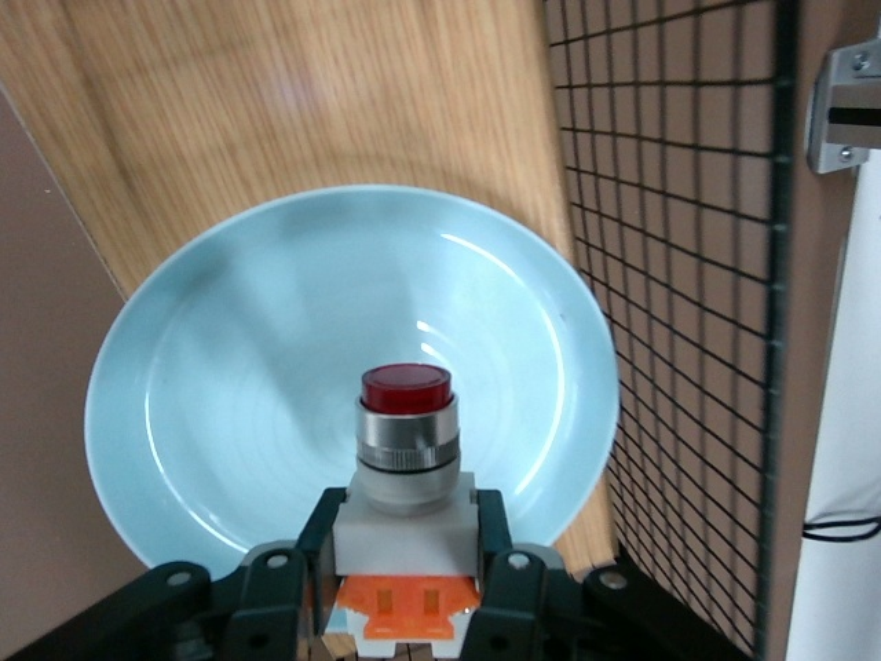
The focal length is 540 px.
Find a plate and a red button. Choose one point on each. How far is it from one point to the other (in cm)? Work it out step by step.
Plate: at (225, 386), depth ≈ 19.0 cm
Red button: at (405, 389), depth ≈ 13.0 cm
Offset across the image ≈ 6.9 cm
Depth offset = 19.0 - 13.0 = 6.0 cm
Straight-line distance = √(offset across the image² + depth offset²) = √(6.9² + 6.0²) = 9.1 cm
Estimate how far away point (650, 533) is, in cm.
22.0
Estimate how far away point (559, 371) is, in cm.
20.6
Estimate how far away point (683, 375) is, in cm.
15.5
